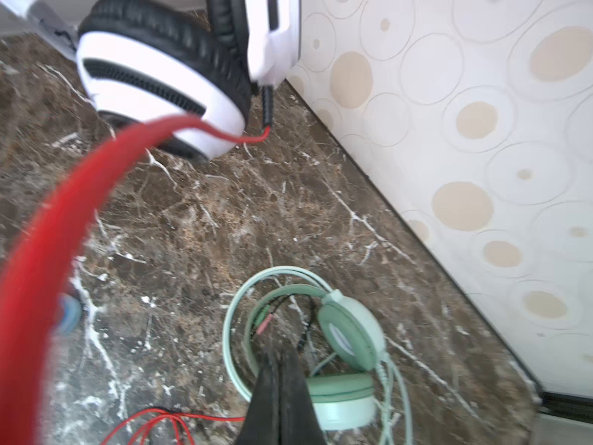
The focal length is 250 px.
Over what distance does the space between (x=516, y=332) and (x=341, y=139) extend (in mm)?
545

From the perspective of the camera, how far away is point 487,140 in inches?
17.30

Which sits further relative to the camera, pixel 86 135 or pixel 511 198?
pixel 511 198

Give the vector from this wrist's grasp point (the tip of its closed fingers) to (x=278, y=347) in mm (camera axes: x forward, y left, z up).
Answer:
(285, 21, -128)

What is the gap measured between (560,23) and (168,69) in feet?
1.554

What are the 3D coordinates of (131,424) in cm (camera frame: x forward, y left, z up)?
(28.4, 19.5, -22.3)

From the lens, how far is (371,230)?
53.6 cm

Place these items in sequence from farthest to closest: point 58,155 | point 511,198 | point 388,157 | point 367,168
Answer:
point 367,168
point 388,157
point 511,198
point 58,155

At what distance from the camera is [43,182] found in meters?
0.336

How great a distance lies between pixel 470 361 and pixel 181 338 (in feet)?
1.739

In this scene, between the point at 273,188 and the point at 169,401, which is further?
the point at 273,188

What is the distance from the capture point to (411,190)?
0.573 m

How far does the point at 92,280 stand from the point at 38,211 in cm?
12.1

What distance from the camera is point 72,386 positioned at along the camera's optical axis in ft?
0.905

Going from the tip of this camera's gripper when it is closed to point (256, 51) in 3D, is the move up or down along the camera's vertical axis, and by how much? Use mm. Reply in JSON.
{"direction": "up", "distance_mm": 138}

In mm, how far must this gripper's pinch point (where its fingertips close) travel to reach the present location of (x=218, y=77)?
128

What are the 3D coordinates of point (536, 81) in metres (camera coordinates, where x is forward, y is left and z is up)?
(0.367, -0.332, 0.185)

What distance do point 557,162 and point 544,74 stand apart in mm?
122

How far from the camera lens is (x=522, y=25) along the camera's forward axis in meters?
0.350

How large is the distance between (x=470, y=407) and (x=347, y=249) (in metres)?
0.333

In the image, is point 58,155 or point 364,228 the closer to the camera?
point 58,155

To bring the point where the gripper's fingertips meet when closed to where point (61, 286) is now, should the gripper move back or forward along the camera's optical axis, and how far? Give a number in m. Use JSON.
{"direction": "back", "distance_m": 0.059}

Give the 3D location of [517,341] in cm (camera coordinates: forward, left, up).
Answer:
(57.0, -47.1, -23.8)

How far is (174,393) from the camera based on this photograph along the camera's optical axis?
31.1cm

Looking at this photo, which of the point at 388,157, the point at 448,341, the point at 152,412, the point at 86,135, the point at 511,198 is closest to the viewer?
the point at 152,412

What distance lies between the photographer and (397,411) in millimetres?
414

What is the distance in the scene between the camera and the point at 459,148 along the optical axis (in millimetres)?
472
